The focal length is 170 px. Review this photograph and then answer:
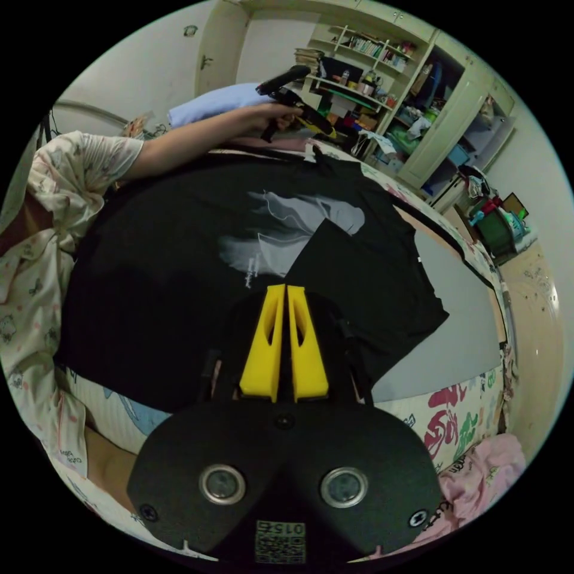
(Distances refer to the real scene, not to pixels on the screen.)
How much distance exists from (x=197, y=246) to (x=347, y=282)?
301 millimetres

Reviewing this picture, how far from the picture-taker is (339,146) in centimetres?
255.8

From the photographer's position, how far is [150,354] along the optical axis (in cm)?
20.0

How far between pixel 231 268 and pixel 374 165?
3393 mm

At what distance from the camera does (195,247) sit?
29.0cm

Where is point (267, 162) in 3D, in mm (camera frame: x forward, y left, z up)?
(477, 60, 430)

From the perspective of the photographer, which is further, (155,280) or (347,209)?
(347,209)

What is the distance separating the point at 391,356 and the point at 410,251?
342 mm

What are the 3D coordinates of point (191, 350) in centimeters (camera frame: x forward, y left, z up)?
(22.0, 13.9, -9.0)

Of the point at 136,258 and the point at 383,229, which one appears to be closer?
the point at 136,258

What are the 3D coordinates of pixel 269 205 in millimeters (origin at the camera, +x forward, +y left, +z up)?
(371, 38, 199)

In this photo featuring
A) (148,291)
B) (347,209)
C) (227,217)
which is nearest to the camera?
(148,291)

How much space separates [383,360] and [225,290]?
315 millimetres

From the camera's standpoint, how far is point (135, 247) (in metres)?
0.261

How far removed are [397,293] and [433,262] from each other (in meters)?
0.330

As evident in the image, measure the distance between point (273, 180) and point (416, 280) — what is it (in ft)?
1.622

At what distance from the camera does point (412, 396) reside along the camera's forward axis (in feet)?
0.852

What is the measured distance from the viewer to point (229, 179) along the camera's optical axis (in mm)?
395

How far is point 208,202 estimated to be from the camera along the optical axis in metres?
0.344

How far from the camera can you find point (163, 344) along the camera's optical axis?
0.212 meters

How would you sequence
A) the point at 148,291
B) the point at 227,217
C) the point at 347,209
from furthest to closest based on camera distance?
the point at 347,209 > the point at 227,217 > the point at 148,291

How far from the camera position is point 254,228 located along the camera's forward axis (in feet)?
1.091

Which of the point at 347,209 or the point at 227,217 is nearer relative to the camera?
the point at 227,217
